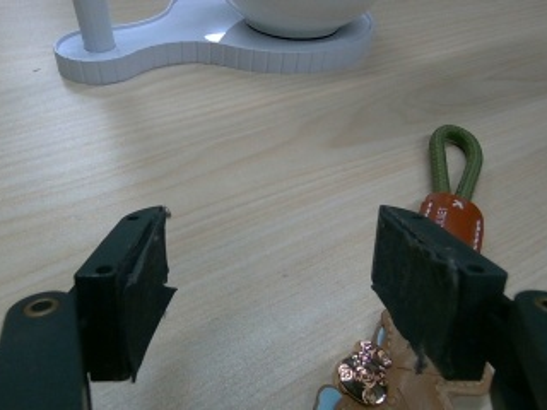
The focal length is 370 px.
Input: Need the farther of pixel (156, 58) and pixel (134, 260) from the camera.
A: pixel (134, 260)
B: pixel (156, 58)
Output: B
Input: Say whether pixel (33, 192) is located less than 30cm from the camera that shot this.
A: No
B: Yes
Output: B
Input: Camera-to-pixel (460, 228) range?
A: 31.2cm
B: 129.0cm
C: 63.4cm
D: 15.4cm
Output: D
Input: I need the actual distance from pixel (134, 260) to pixel (460, 228), not the on-screen one.
A: 13.0cm
B: 20.7cm
Output: A
